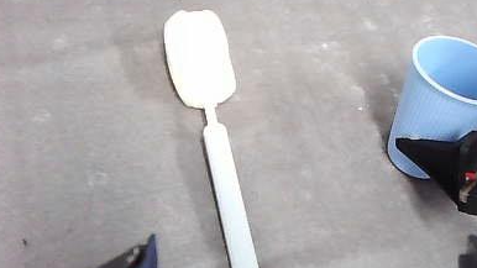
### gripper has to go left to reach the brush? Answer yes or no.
Yes.

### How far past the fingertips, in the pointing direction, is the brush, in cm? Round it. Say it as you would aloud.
Twenty-seven centimetres.

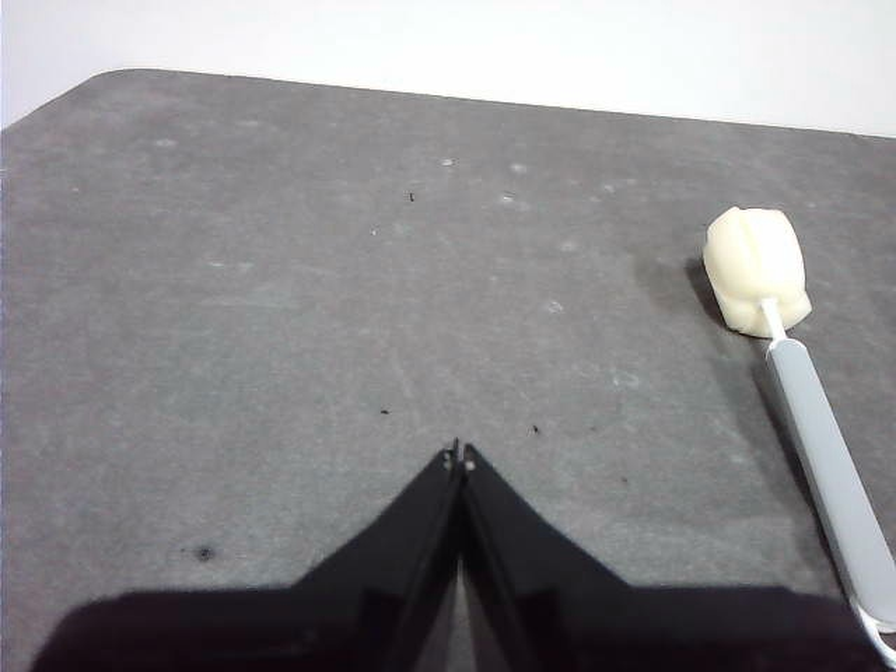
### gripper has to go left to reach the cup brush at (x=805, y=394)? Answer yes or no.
No.

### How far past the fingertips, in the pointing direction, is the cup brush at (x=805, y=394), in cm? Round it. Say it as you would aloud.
Seventeen centimetres.

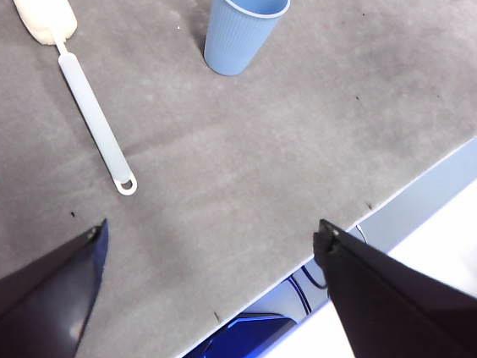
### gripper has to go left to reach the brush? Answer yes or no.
Yes.

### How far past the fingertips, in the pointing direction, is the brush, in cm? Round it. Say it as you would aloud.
Twenty-eight centimetres.

